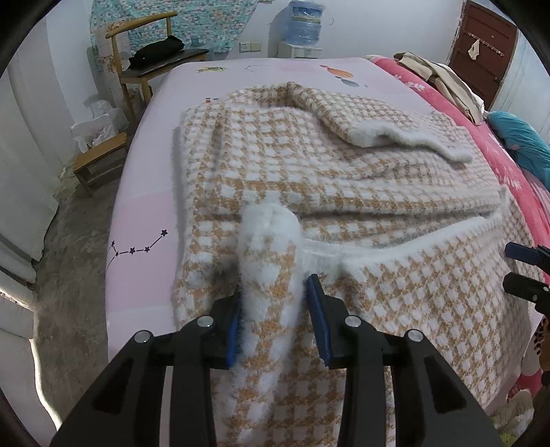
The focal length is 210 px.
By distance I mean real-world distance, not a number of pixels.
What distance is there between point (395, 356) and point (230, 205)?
115 mm

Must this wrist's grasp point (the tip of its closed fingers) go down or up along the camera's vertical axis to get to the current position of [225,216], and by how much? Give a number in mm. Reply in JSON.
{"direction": "up", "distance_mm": 44}

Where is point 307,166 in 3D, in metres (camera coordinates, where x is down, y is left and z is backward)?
(-0.047, -0.024, -0.147)

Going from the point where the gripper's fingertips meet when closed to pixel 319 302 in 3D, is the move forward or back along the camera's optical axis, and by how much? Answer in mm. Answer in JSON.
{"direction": "back", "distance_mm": 37}

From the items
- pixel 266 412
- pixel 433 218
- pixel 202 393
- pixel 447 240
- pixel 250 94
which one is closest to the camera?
pixel 202 393

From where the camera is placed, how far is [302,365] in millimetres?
96

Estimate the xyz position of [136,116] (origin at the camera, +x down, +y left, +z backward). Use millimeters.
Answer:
(-762, 912, -1020)

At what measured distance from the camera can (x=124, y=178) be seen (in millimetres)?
175

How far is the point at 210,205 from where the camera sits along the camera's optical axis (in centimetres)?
12.0

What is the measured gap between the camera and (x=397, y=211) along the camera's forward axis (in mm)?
131

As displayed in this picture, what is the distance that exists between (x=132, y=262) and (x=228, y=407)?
11.9 cm

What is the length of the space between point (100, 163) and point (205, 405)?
45.02 inches

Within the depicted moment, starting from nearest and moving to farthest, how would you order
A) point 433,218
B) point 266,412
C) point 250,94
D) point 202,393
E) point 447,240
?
point 202,393, point 266,412, point 447,240, point 433,218, point 250,94

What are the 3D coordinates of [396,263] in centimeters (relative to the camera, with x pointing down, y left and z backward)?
(2.0, -7.6, -11.4)

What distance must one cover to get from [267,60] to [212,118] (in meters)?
0.391

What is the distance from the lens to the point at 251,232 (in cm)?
10.7

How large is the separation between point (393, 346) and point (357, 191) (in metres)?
0.099

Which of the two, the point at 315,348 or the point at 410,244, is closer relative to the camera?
the point at 315,348

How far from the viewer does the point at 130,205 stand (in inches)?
6.15

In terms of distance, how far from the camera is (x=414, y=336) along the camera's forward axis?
0.208ft

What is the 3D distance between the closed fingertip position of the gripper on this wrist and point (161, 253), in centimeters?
8.3

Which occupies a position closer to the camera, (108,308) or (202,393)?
(202,393)

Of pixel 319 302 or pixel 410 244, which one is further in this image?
pixel 410 244

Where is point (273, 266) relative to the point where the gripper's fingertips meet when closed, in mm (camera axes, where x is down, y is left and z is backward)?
(-18, 0, 32)

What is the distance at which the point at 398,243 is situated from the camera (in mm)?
131

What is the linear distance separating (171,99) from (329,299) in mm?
350

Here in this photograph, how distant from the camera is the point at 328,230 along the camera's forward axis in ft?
0.429
